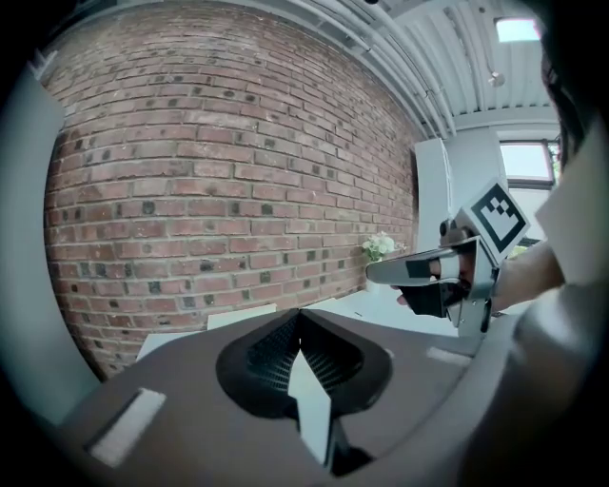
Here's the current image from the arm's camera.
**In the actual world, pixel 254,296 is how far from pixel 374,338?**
A string stretched from pixel 254,296 to pixel 374,338 would measure 19.3 inches.

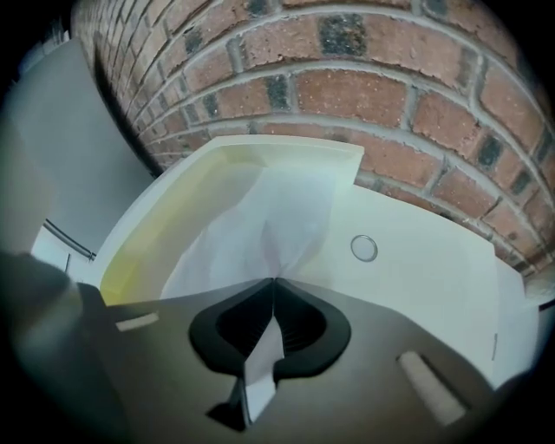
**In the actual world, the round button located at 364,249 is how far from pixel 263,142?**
A string stretched from the round button located at 364,249 to pixel 263,142 would measure 7.0 inches.

